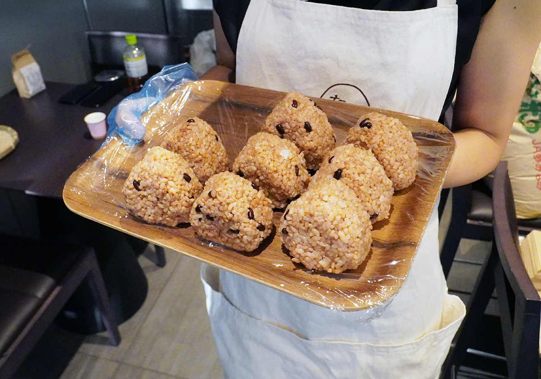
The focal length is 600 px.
To grasp the paper bag seen at 26,75, what opening width is needed? Give it in feet. 0.3 feet
How long is the plastic water bottle at its longest point? Give it in feet. 0.7 feet
real length of the chair backrest seen at 149,41? Give it in feet. 1.2 feet
Range to the paper bag seen at 26,75? Give it in feet. 6.8 feet
Using depth, how far is the chair backrest seen at 149,41 from the plastic water bottle seen at 135,64? Give it in feet. 0.7 feet
